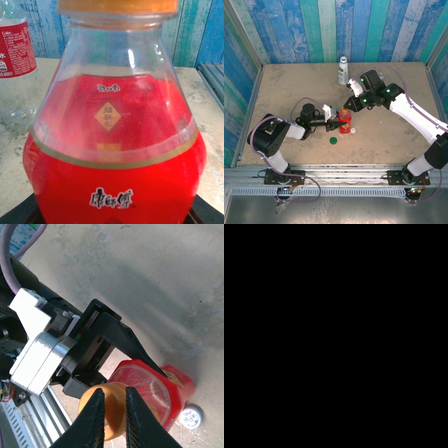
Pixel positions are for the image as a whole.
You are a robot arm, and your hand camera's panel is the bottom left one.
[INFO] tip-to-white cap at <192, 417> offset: Right: 11 centimetres; down: 15 centimetres; forward: 11 centimetres.
